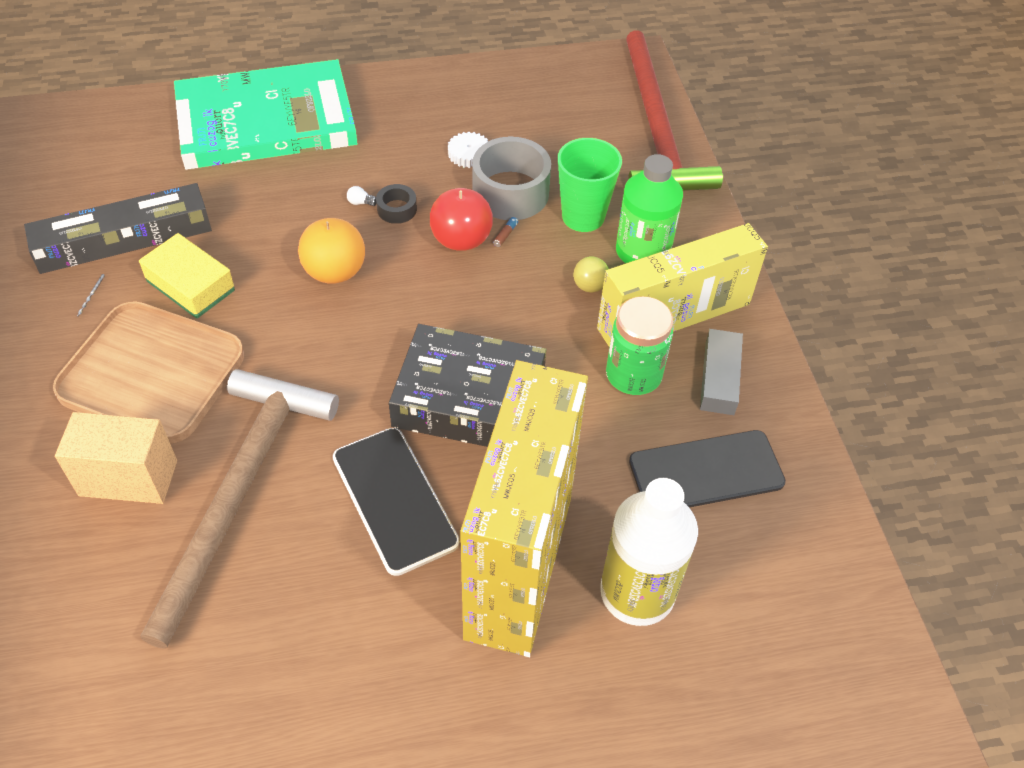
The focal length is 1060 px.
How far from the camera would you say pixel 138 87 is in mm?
1380

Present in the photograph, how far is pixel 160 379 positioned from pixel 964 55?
2380 mm

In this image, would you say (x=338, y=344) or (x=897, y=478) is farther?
(x=897, y=478)

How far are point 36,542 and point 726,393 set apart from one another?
2.244 feet

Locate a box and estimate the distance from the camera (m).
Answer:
(116,228), 1.176 m

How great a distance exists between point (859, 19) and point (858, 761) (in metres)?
2.387

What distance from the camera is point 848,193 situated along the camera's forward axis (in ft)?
7.865

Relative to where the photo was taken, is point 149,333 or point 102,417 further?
point 149,333

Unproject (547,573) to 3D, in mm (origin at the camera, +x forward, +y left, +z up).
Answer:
(914, -31, -164)

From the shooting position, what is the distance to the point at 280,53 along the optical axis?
2645 mm

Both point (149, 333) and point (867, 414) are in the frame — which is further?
point (867, 414)

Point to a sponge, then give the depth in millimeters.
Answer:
(187,275), 1140 millimeters

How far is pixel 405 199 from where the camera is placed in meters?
1.263

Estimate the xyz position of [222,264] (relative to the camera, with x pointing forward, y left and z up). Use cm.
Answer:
(115.4, 31.6, 13.1)

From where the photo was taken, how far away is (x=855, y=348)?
2128 mm

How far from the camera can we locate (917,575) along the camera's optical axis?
182.9 centimetres

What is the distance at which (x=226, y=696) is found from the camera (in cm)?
90.3

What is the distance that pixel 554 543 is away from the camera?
91.8 cm

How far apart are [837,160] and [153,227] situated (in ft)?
5.767
